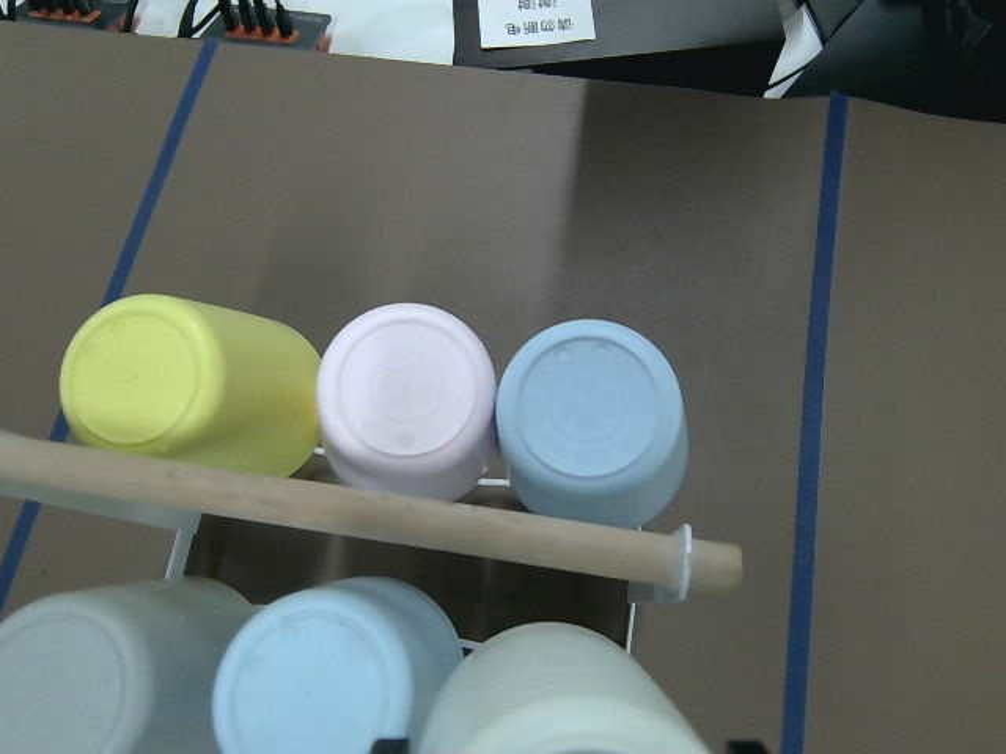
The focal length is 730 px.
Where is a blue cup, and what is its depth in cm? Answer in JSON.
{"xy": [591, 417], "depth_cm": 22.3}
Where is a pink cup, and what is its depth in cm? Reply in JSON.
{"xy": [407, 395], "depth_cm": 23.1}
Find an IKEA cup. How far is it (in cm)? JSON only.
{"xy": [549, 691], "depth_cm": 14.7}
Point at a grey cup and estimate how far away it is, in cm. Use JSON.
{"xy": [95, 658], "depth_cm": 21.1}
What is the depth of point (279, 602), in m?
0.213
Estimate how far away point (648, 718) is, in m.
0.133
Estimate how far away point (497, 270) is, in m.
0.417
